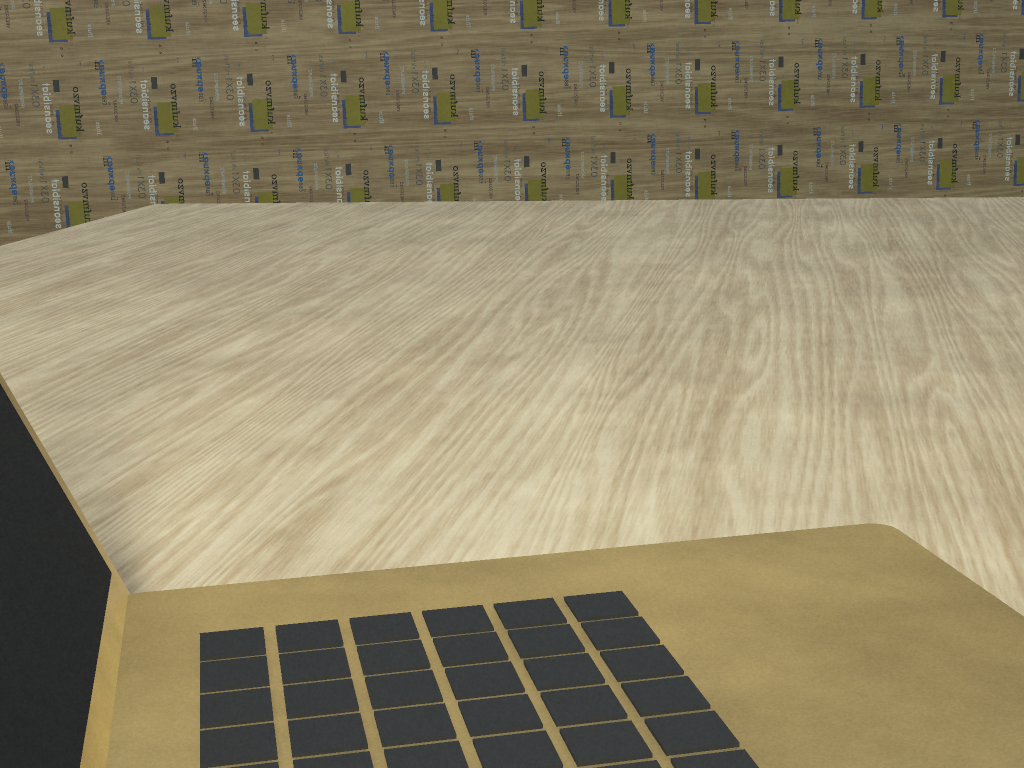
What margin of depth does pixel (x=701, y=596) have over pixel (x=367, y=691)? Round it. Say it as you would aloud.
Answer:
five centimetres
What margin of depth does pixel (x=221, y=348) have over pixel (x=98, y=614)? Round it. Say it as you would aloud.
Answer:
forty-four centimetres
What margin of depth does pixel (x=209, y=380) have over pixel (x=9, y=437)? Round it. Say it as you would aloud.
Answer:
thirty-six centimetres
